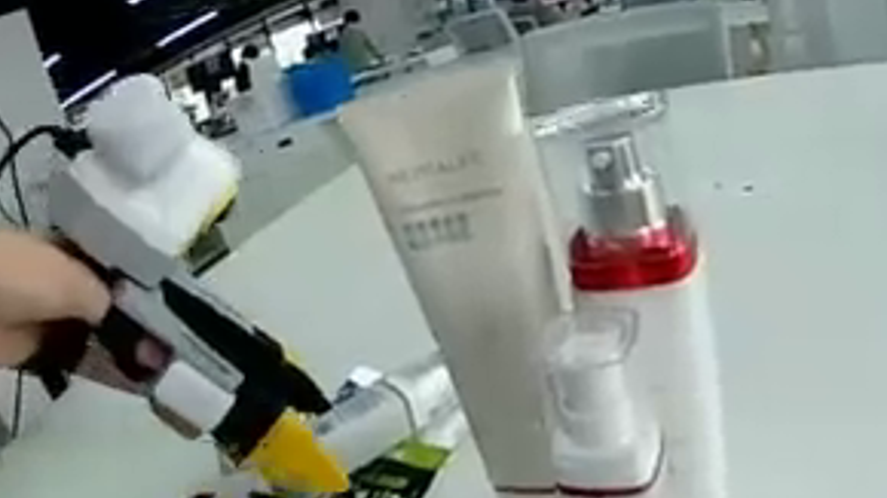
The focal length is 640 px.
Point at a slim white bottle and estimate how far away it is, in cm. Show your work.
Position in the image: (613, 484)
Endpoints: (558, 483), (662, 472)
Size in pixels = √((662 − 558)² + (483 − 472)²) = 105 px
Real size ≈ 2.7 cm
Depth = focal length × real size ÷ size in pixels = 640 × 2.7 ÷ 105 = 16.5 cm
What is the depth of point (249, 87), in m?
2.93
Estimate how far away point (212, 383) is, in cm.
22.6
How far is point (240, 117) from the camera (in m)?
2.92
